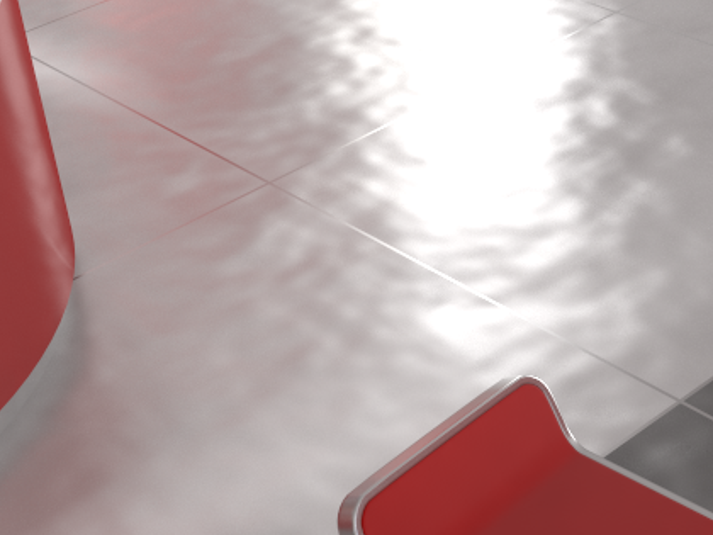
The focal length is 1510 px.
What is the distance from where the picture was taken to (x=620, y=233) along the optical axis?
3997mm

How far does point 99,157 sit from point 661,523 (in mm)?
2935

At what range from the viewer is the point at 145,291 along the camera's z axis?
156 inches

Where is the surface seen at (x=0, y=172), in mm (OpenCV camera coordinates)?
(-778, -205, 3348)

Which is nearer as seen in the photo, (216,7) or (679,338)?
(679,338)

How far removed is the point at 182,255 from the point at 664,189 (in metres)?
1.33

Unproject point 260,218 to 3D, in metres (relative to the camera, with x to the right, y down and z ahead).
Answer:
(-0.27, -0.13, 4.22)

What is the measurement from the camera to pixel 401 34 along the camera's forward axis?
203 inches

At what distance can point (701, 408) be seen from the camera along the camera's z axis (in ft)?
11.0

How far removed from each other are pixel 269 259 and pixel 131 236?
0.42 m

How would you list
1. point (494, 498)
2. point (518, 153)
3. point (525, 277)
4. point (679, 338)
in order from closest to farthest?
1. point (494, 498)
2. point (679, 338)
3. point (525, 277)
4. point (518, 153)

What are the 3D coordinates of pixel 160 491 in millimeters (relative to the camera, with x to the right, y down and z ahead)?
(-429, 490, 3274)

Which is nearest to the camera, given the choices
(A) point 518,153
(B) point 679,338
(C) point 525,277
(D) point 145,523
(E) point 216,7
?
(D) point 145,523

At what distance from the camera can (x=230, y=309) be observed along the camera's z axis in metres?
3.85

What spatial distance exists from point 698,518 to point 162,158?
2.84 metres

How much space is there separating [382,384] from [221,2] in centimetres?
238

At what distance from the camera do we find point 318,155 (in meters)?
4.49

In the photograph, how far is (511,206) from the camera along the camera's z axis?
4159 mm

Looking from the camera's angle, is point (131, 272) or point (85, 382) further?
point (131, 272)

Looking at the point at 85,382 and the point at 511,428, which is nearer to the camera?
the point at 511,428

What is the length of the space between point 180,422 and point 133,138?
4.74 ft

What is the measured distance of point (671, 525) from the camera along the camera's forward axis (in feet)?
6.53

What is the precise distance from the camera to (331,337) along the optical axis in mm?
3709
